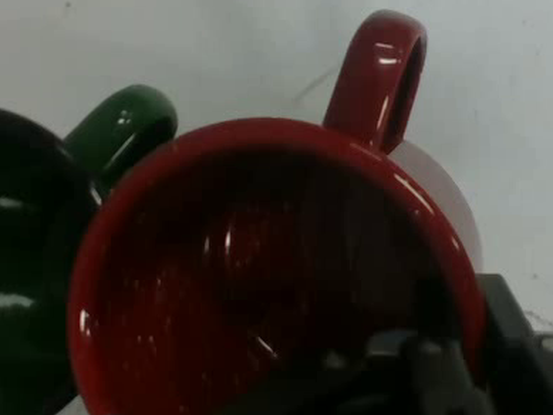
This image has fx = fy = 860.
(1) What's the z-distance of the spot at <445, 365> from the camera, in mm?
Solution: 127 mm
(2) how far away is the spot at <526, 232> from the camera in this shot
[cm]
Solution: 29.7 cm
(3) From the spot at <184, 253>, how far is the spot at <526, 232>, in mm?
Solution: 139 mm
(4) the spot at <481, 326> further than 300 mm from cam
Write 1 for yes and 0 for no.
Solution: 0
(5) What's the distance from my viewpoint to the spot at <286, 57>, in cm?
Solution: 30.8 cm
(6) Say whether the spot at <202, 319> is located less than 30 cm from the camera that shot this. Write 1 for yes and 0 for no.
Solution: 1
